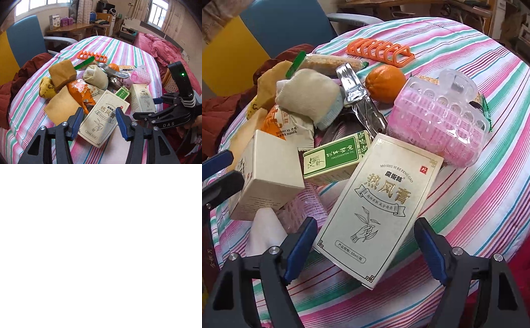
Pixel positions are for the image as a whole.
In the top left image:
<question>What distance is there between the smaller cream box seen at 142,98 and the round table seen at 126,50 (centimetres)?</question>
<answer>38.5 centimeters</answer>
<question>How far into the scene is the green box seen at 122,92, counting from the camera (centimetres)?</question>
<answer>21.1 centimeters</answer>
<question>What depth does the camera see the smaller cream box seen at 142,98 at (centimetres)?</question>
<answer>18.1 centimeters</answer>
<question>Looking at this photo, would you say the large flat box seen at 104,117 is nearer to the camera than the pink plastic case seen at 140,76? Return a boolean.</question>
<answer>true</answer>
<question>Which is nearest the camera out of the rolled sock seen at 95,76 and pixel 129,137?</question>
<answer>pixel 129,137</answer>
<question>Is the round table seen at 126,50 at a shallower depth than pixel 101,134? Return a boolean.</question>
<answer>false</answer>
